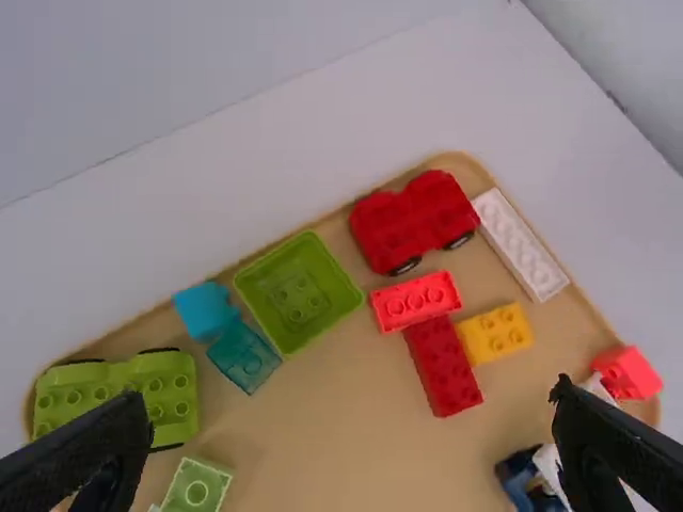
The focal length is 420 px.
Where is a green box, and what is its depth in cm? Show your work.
Location: (297, 292)
Edges: (256, 319), (335, 262)
Apparent size = sqrt((335 - 256)**2 + (319 - 262)**2) = 97 px
Real size ~ 6.4 cm
Depth = focal length * real size / apparent size = 420 * 6.4 / 97 = 27.7 cm
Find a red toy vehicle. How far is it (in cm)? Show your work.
Location: (430, 216)
Edges: (359, 246), (464, 196)
Apparent size = sqrt((464 - 359)**2 + (246 - 196)**2) = 116 px
Real size ~ 9.2 cm
Depth = focal length * real size / apparent size = 420 * 9.2 / 116 = 33.3 cm
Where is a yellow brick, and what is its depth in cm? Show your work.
Location: (492, 335)
Edges: (487, 312), (503, 355)
Apparent size = sqrt((503 - 487)**2 + (355 - 312)**2) = 46 px
Real size ~ 3.2 cm
Depth = focal length * real size / apparent size = 420 * 3.2 / 46 = 29.2 cm
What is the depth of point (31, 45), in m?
0.230
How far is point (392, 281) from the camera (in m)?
0.324
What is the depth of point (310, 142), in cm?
36.1
